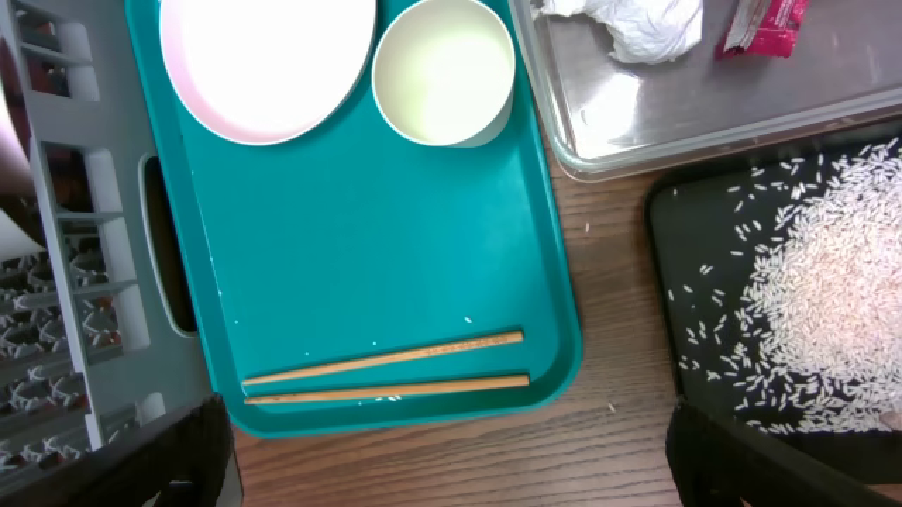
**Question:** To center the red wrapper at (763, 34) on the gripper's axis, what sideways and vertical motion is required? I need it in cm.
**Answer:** Right 15.8 centimeters, up 7.6 centimeters.

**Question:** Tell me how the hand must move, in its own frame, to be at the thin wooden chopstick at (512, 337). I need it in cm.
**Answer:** Right 4.4 centimeters, down 11.7 centimeters, forward 19.6 centimeters.

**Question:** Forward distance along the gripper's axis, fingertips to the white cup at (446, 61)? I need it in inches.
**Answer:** 7.4 inches.

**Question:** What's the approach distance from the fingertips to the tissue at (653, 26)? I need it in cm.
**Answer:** 20.7 centimeters.

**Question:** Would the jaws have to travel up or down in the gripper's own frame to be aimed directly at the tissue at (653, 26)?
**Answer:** Up.

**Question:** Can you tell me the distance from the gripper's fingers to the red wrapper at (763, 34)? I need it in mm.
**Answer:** 254 millimeters.

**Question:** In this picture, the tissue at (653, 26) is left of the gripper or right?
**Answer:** Right.

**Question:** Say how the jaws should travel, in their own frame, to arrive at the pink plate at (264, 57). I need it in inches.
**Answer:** Left 5.7 inches, up 2.4 inches, forward 12.3 inches.

